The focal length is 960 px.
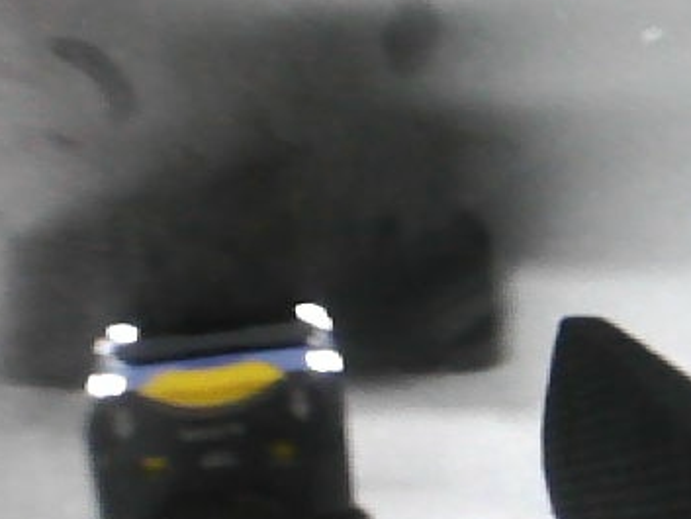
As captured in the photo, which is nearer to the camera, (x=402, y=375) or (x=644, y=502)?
(x=644, y=502)

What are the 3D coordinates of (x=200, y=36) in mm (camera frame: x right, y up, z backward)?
(-20, 31, -130)

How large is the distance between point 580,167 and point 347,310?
39 millimetres

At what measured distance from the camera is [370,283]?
0.470ft

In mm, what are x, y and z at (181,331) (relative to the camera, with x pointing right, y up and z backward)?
(-24, -11, -141)

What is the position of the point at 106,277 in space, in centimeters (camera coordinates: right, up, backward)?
(-3.4, -0.3, -13.7)

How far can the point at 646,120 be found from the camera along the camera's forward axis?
143 millimetres

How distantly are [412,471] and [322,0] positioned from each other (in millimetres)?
71

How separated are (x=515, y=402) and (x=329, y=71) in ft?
0.19

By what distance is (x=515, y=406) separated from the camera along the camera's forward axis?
0.15 meters

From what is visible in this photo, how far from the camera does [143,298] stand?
0.454 ft

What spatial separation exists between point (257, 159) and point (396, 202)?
21 millimetres

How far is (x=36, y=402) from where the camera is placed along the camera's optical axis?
0.458ft

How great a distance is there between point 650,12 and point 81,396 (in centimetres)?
9.8

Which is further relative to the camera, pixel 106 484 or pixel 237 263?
pixel 237 263

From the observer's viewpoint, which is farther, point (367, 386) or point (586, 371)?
point (367, 386)

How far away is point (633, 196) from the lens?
14.6 centimetres

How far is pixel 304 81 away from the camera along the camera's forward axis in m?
0.13

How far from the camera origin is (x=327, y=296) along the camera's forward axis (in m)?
0.14

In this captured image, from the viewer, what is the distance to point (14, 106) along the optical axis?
0.13m

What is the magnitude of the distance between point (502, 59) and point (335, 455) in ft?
0.21
